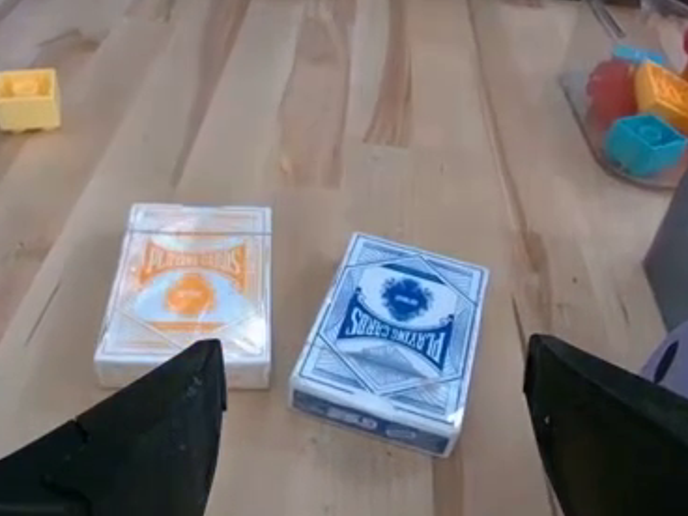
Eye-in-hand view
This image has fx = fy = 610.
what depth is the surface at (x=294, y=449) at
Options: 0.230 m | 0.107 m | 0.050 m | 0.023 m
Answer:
0.230 m
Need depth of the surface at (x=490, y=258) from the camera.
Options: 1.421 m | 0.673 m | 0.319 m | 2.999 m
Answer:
0.319 m
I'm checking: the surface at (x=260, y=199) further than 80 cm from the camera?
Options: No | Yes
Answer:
No
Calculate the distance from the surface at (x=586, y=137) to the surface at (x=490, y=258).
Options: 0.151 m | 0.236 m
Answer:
0.151 m
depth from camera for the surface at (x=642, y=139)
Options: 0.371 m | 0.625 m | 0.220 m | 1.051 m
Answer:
0.371 m
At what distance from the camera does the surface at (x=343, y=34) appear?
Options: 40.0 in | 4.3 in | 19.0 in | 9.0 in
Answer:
19.0 in
